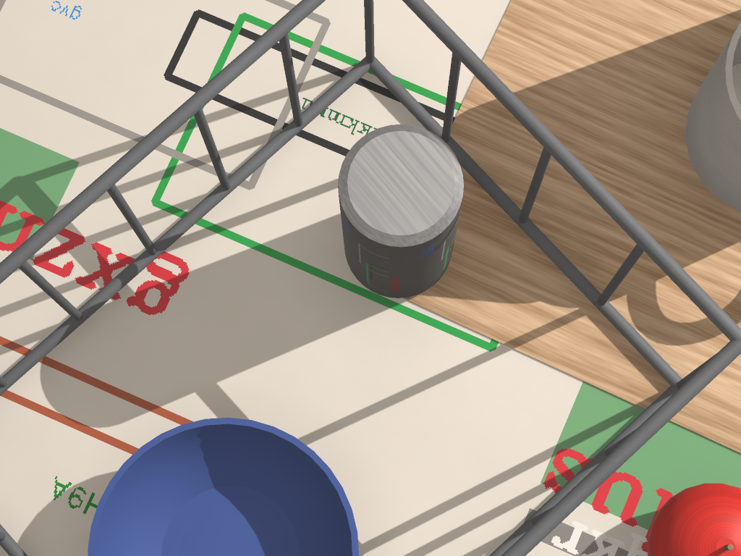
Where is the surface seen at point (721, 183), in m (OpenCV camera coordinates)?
(0.170, -0.046, 0.844)

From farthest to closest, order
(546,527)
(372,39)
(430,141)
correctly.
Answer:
(372,39)
(430,141)
(546,527)

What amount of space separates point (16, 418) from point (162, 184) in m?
0.136

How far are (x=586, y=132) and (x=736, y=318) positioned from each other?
0.389 ft

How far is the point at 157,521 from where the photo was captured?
830mm

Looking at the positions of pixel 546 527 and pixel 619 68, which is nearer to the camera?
pixel 546 527

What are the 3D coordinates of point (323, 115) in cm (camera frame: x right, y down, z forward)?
(-2.3, -8.2, 87.6)

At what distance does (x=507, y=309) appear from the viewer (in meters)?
0.856

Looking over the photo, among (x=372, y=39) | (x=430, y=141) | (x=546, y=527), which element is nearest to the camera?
(x=546, y=527)

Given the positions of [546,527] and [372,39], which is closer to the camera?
[546,527]

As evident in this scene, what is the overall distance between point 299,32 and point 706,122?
21.1 centimetres

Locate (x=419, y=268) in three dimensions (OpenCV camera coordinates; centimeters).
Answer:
(2.2, -0.4, 78.4)

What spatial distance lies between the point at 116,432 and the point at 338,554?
126 mm

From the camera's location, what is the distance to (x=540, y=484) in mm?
842

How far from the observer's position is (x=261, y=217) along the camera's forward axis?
867 mm

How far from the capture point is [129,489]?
81.4cm

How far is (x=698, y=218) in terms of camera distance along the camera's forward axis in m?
0.864

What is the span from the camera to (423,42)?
2.896ft

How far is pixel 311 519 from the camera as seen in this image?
2.711 ft

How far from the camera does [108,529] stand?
80.8cm

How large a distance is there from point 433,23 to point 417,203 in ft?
0.246

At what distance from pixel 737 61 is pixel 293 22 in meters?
0.259
